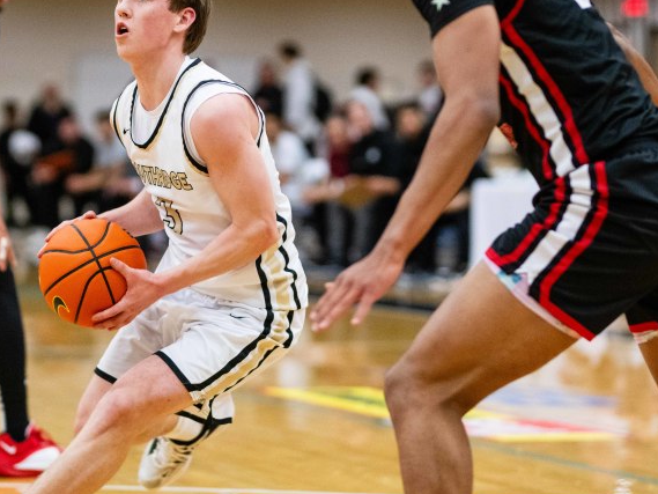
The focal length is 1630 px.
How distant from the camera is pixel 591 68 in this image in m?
3.70

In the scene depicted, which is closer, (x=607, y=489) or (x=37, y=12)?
(x=607, y=489)

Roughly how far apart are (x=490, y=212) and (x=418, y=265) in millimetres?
1994

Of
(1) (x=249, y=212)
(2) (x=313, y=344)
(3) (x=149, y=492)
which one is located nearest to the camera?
(1) (x=249, y=212)

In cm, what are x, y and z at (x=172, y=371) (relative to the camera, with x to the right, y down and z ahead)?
(-41, 32, 424)

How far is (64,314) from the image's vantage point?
4231mm

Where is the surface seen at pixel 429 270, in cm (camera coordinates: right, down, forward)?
(100, 23, 1637)

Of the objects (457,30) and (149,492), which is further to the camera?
(149,492)

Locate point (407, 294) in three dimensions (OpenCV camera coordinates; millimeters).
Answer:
(693, 418, 14581)

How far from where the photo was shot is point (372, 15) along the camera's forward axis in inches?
966

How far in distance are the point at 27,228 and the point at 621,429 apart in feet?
45.0

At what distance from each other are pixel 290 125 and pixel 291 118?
0.36ft

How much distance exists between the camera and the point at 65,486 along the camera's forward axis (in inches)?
164

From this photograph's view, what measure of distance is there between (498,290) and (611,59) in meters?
0.60

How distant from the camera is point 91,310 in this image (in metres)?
4.22

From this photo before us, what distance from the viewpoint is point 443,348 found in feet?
11.8

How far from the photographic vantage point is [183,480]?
5.95m

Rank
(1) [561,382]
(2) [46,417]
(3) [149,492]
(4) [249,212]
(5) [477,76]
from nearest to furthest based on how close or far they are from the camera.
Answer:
(5) [477,76], (4) [249,212], (3) [149,492], (2) [46,417], (1) [561,382]

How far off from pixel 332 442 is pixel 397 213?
358 centimetres

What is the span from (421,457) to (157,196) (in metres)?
1.30

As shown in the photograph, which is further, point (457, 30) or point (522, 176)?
point (522, 176)

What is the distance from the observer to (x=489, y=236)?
14.3 metres

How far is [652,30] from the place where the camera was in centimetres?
2245
